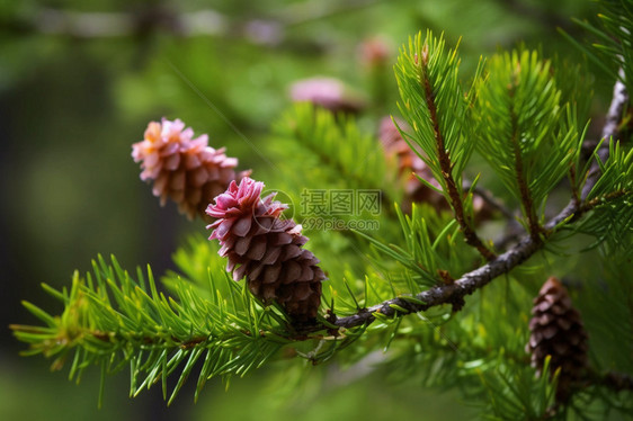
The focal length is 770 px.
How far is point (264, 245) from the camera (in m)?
0.188
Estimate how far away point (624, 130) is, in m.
0.228
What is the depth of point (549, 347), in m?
0.224
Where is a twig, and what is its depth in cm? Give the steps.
Pixel: (502, 259)
Opposite edges: (340, 327), (626, 101)
Apparent size = sqrt((626 - 340)^2 + (327 - 101)^2) = 365 px
Real size: about 9.5 cm
Depth = focal length * real size / apparent size = 770 * 9.5 / 365 = 20.0 cm
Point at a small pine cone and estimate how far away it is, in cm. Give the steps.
Pixel: (266, 249)
Opposite edges: (225, 193), (314, 318)
Apparent size = sqrt((314 - 225)^2 + (318 - 193)^2) = 153 px
Real size: about 3.8 cm
Depth = focal length * real size / apparent size = 770 * 3.8 / 153 = 19.1 cm
